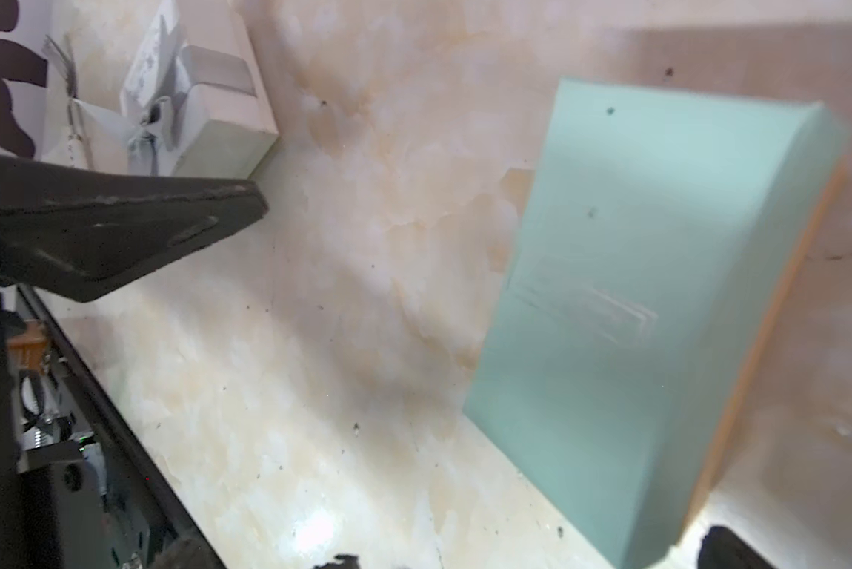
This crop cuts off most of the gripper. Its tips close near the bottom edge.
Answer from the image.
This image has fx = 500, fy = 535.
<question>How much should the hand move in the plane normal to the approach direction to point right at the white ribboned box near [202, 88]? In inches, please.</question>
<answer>Move the gripper 4.1 inches left and 2.4 inches up.</answer>
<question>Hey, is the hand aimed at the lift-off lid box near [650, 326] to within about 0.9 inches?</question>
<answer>No</answer>
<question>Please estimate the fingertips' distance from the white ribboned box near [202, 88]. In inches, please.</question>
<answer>7.6 inches away.</answer>
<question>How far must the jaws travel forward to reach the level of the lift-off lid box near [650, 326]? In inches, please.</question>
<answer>Close to 0.4 inches.</answer>
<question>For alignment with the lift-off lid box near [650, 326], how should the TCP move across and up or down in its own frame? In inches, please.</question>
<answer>To line the gripper up with the lift-off lid box near [650, 326] in its own frame, it should move 1.3 inches right and 1.7 inches up.</answer>
